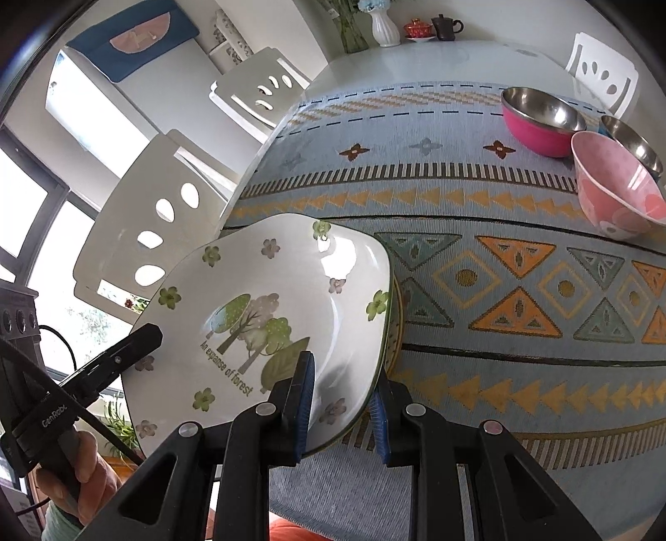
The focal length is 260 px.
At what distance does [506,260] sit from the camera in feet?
0.620

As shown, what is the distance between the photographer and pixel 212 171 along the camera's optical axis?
1.436 ft

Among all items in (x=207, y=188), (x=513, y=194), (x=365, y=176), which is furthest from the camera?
(x=207, y=188)

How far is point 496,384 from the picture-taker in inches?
6.19

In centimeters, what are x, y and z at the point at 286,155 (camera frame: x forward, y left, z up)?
(38.1, 8.4, 23.7)

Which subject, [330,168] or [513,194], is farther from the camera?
[330,168]

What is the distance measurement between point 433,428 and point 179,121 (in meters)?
1.180

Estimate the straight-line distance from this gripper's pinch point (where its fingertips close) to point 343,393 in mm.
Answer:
25

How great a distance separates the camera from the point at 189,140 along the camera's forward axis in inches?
15.06

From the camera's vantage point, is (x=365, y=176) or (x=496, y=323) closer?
(x=496, y=323)

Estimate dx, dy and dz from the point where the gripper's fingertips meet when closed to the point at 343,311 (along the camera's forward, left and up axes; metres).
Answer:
(0.017, -0.003, 0.028)

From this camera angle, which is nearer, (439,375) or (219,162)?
(439,375)

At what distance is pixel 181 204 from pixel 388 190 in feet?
1.253

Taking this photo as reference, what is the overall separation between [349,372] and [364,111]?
17.31 inches

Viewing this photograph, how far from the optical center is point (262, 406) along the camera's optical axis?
0.078 m

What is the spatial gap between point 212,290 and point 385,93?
472 millimetres

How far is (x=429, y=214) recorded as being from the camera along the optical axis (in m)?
0.236

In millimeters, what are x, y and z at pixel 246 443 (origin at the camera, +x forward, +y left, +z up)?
(61, 25, -42)

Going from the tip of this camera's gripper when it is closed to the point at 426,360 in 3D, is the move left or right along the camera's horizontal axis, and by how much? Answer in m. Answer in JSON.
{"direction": "right", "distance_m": 0.069}

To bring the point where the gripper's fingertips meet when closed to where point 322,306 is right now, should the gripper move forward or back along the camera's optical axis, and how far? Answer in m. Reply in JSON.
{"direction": "forward", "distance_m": 0.030}

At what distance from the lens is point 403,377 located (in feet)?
0.615

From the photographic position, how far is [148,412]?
0.125 m

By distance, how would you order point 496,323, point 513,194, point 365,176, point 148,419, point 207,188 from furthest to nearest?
1. point 207,188
2. point 365,176
3. point 513,194
4. point 496,323
5. point 148,419

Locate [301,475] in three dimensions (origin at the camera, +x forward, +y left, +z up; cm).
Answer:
(18.0, 3.0, -15.4)

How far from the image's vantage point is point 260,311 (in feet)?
0.575

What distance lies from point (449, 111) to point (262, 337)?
407 millimetres

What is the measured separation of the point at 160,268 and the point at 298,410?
0.436m
